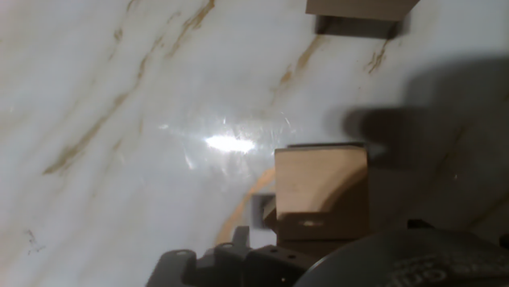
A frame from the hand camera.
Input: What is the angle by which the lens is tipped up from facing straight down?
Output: Approx. 4°.
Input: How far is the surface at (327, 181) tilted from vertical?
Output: Approx. 89°.
